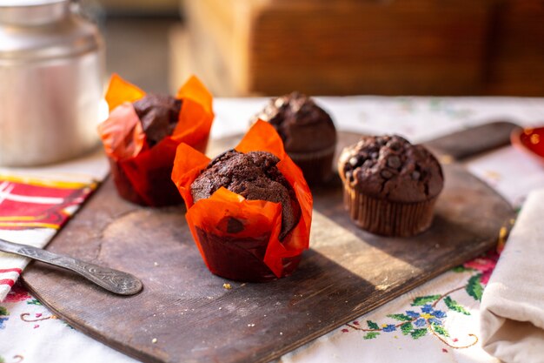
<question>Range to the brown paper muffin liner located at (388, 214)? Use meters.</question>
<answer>~0.632 meters</answer>
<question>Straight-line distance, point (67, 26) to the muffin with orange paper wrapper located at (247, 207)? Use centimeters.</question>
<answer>~23.1 centimeters</answer>
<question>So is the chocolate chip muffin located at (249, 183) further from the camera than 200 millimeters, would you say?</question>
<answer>yes</answer>
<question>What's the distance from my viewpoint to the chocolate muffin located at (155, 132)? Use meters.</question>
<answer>~0.647 meters</answer>
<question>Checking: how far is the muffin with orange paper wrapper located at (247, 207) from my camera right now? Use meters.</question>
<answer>~0.551 meters</answer>
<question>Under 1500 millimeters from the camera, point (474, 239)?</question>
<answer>yes</answer>
